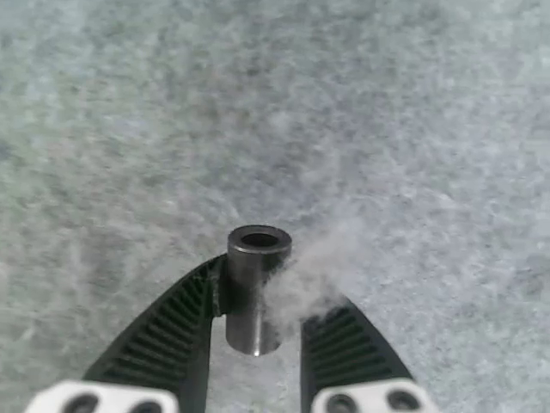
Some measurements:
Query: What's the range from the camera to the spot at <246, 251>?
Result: The camera sees the spot at <246, 251> at a depth of 11.2 cm.
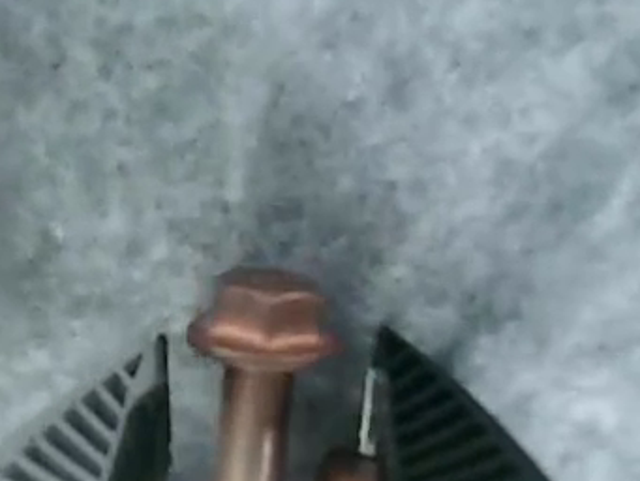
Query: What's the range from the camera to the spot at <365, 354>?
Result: The camera sees the spot at <365, 354> at a depth of 12.0 cm.
